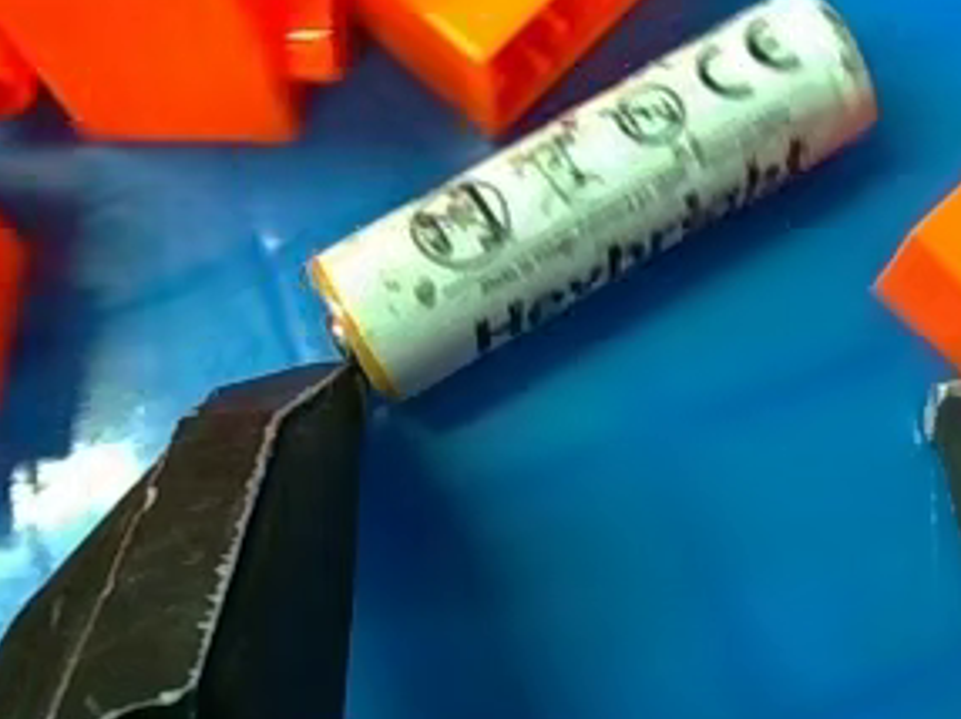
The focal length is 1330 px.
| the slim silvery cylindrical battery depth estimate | 0.100 m. |
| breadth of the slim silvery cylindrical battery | 0.013 m. |
